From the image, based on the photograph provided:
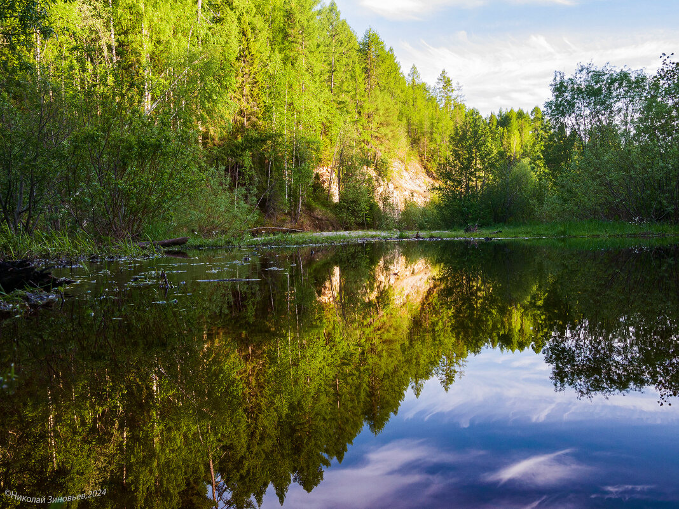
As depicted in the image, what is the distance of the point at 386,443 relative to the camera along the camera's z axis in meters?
1.90

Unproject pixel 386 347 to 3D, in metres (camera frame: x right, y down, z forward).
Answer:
(0.40, 0.79, 3.33)

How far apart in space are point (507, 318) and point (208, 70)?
799 inches

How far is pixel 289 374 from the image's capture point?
2.71 meters

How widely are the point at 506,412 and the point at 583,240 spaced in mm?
20380

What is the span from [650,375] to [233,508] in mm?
2584

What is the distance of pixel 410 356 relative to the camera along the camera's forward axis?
122 inches

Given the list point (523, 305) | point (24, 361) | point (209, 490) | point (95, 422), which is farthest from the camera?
point (523, 305)

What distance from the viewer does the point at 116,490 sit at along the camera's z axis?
1574 mm

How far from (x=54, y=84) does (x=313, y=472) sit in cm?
1234

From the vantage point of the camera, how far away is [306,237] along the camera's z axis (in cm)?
2108

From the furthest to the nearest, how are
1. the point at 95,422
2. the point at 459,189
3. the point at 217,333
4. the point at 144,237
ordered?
the point at 459,189 → the point at 144,237 → the point at 217,333 → the point at 95,422

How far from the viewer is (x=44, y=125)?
9.43m

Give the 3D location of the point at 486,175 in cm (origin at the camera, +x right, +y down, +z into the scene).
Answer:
(1227, -663, 3291)

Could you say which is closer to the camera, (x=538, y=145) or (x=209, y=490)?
(x=209, y=490)

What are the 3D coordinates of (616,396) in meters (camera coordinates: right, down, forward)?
(1.59, 0.82, 2.26)

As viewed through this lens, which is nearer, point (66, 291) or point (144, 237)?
point (66, 291)

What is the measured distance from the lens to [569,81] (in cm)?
3725

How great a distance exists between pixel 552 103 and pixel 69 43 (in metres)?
40.7

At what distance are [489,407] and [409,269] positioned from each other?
6.91 m

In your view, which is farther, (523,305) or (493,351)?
(523,305)

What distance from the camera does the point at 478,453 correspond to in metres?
1.76

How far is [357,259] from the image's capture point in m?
11.6
